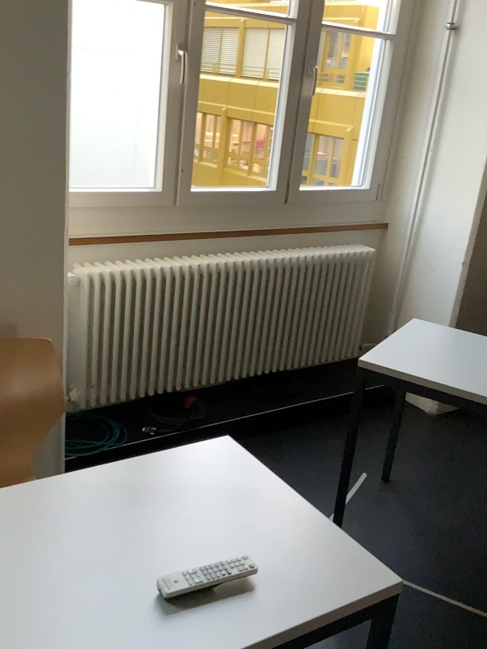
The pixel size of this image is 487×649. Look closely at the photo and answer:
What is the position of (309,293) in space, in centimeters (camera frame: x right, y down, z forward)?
(32, -15, 351)

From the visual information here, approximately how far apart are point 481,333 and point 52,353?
2.48 m

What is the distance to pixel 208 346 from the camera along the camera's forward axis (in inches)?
128

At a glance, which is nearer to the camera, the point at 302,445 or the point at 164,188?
the point at 164,188

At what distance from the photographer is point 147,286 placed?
9.73 feet

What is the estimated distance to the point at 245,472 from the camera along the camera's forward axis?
5.38 feet

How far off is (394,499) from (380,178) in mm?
1695

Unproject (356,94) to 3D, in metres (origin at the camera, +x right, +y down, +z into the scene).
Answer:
(0.63, -1.29, 4.01)

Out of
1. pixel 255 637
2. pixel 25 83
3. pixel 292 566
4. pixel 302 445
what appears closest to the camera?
pixel 255 637

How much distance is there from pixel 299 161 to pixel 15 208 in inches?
64.8

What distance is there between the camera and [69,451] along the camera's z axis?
9.37 ft

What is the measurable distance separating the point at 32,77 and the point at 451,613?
2.09m

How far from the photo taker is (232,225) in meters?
3.26

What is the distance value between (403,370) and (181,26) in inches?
63.1

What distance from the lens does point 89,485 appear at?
1.53 m

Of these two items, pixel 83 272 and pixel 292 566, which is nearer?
pixel 292 566

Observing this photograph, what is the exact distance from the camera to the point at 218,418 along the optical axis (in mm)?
3269

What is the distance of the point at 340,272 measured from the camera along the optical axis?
3574 millimetres

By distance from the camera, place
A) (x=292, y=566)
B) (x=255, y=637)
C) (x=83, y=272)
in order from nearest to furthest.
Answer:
(x=255, y=637) < (x=292, y=566) < (x=83, y=272)

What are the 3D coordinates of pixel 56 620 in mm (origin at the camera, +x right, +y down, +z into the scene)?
(-299, 473, 1141)

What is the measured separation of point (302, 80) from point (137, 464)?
220 centimetres

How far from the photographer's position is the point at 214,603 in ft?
4.02

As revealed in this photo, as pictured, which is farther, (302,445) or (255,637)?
(302,445)
